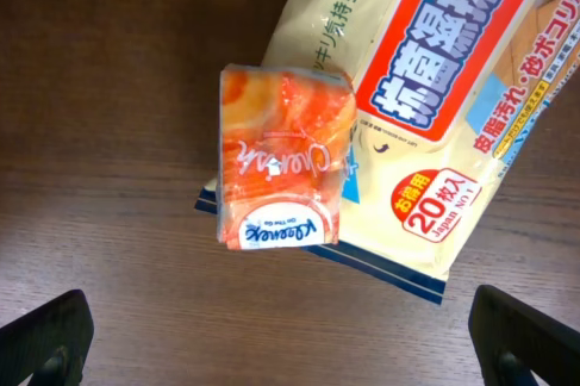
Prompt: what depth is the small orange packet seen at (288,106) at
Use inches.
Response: The camera is 5.8in from the small orange packet seen at (288,106).

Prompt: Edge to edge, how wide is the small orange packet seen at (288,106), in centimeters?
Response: The small orange packet seen at (288,106): about 5.2cm.

